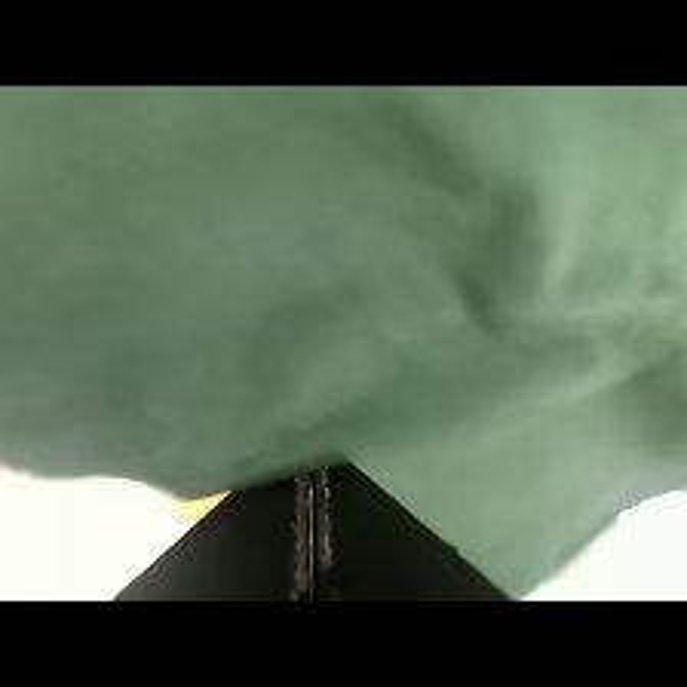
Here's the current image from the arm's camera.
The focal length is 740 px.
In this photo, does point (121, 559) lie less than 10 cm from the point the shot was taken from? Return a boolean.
False
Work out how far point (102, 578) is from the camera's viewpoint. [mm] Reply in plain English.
The camera sees point (102, 578) at a depth of 173 mm.
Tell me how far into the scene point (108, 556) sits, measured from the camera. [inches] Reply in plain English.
Measured from the camera, point (108, 556) is 6.7 in away.
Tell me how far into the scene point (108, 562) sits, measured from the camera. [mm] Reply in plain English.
Looking through the camera, point (108, 562) is about 171 mm away.
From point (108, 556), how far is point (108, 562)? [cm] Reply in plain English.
The segment joining point (108, 556) and point (108, 562) has a length of 0.2 cm.
